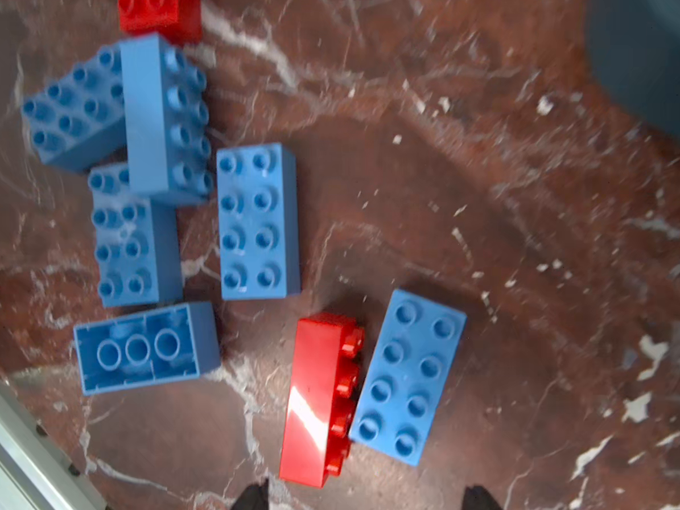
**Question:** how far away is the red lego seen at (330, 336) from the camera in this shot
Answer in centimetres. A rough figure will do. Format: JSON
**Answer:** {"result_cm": 16}

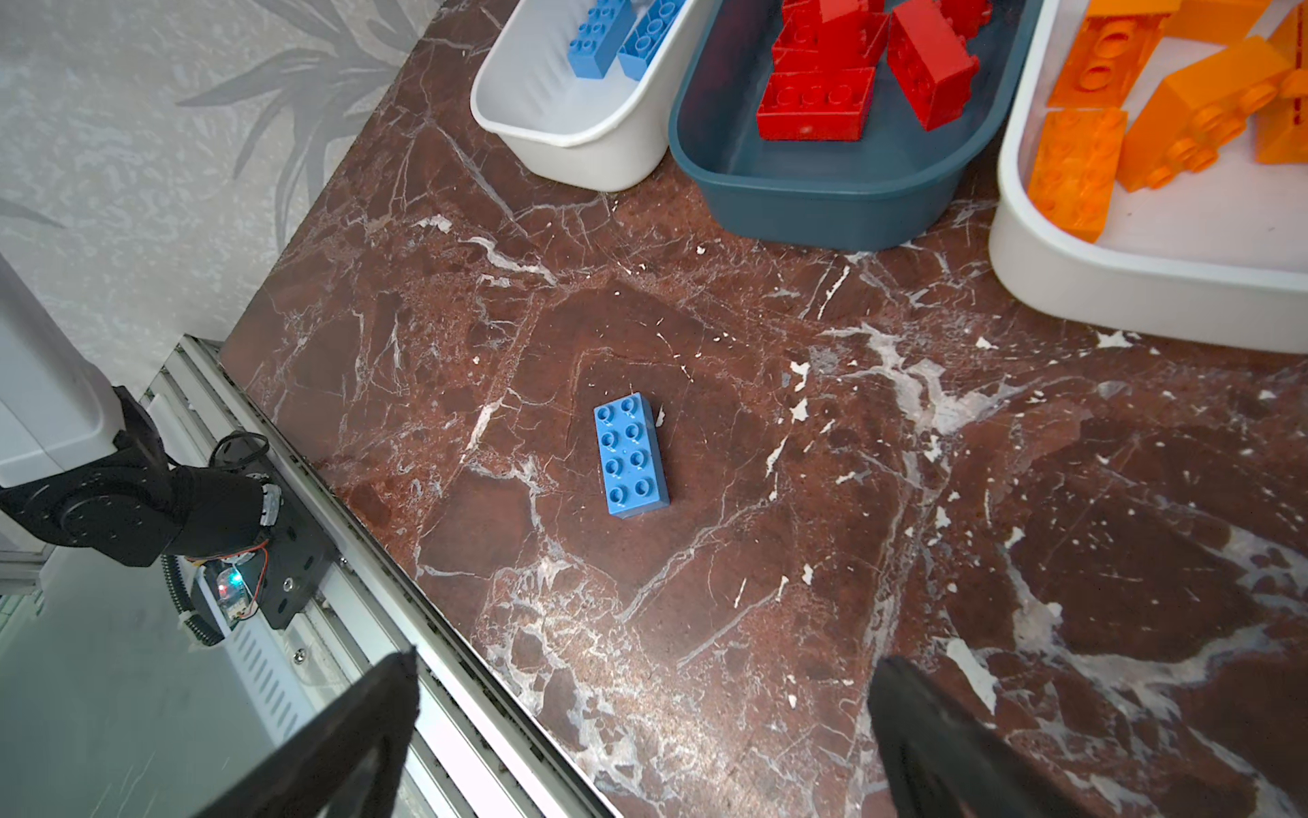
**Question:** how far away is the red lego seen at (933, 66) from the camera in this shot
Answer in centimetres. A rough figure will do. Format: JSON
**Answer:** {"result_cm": 25}

